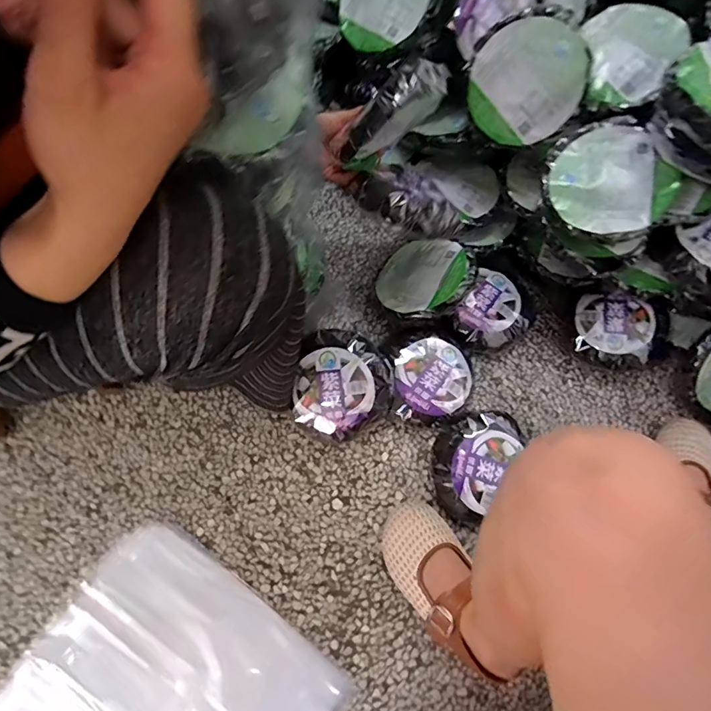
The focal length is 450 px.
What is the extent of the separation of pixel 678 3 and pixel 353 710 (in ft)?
3.317

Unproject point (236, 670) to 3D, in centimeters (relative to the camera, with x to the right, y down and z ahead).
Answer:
(-15.5, 41.2, 59.2)

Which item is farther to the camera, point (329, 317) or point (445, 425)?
point (329, 317)

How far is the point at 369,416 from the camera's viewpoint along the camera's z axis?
651 millimetres

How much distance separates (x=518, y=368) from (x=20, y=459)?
2.567 ft

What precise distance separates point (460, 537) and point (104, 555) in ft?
1.657

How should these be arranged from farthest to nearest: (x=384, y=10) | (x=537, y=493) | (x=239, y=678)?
(x=384, y=10)
(x=239, y=678)
(x=537, y=493)

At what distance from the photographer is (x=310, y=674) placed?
1.948ft

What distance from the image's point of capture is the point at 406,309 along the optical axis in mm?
703

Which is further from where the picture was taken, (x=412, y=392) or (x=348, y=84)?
(x=348, y=84)

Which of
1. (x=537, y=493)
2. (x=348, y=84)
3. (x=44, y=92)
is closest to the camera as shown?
(x=44, y=92)

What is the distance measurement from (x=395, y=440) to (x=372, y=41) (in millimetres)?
626

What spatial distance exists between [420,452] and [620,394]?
0.356 meters

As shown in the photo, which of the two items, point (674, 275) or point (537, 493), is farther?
point (674, 275)

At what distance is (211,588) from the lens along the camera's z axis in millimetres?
626

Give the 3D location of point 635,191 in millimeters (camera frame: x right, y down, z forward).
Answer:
(359, -210, 576)

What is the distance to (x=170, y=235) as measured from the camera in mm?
270

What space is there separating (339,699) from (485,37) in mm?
921

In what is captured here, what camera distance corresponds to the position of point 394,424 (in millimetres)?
710

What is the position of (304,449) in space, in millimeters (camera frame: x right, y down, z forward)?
(-78, 144, 691)

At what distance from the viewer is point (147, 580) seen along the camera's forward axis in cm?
62.7

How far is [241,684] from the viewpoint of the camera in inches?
23.14

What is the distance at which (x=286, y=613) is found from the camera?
61.9 cm
